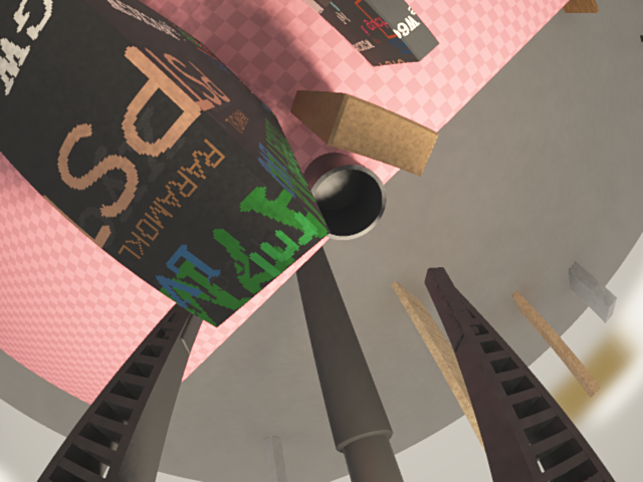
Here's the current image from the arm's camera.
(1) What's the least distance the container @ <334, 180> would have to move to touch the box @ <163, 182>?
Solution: 30 mm
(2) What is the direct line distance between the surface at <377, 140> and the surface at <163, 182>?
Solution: 49 mm
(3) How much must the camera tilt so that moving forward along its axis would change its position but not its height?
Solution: 58°
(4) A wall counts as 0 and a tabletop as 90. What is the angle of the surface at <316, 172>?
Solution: 3°
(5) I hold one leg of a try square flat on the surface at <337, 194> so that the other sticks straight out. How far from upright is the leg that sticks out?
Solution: 0°
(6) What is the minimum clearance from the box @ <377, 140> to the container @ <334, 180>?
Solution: 13 mm
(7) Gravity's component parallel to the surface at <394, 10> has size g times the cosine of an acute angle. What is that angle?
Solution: 90°
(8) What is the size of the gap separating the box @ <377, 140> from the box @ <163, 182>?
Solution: 7 mm
